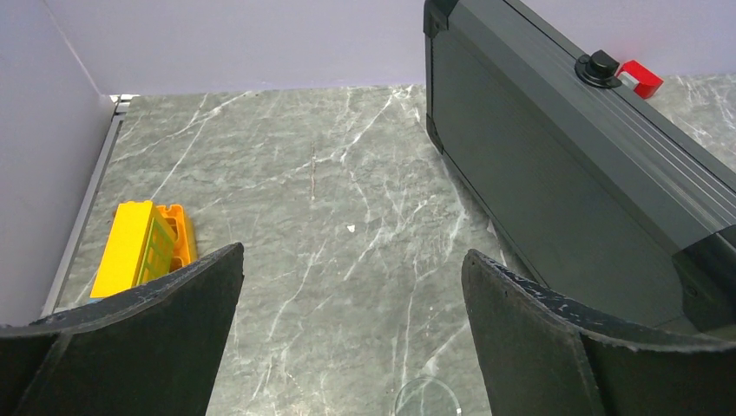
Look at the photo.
Query: Camera-to-spot at 682,23 range?
(A) 11.4 inches (B) 2.7 inches (C) 5.6 inches (D) 23.3 inches
Result: D
Query: What is the depth value of the spot at 345,370?
(A) 3.5 inches (B) 7.2 inches (C) 14.8 inches (D) 30.3 inches
Result: C
Query: Between the spot at 199,281 and the spot at 686,161, what's the distance?
(A) 17.1 inches (B) 5.7 inches (C) 9.9 inches (D) 29.8 inches
Result: C
Query: In this image, which is closer: the spot at 686,161 or the spot at 588,275?
(A) the spot at 686,161 (B) the spot at 588,275
Result: A
Query: What is the direct line distance between the spot at 717,303 and the spot at 345,370?
(A) 11.7 inches (B) 20.5 inches
Result: A
Query: Camera-to-spot at 199,281 range?
(A) 0.7 inches (B) 2.4 inches (C) 1.3 inches (D) 4.3 inches
Result: D
Query: Quick one: depth of the spot at 717,303?
(A) 7.5 inches (B) 2.0 inches (C) 3.9 inches (D) 1.1 inches
Result: A
Query: How far would I have to move to get from the spot at 588,275 to the spot at 682,23 in a straight line?
(A) 44.1 inches (B) 87.1 inches (C) 22.3 inches (D) 11.3 inches
Result: C
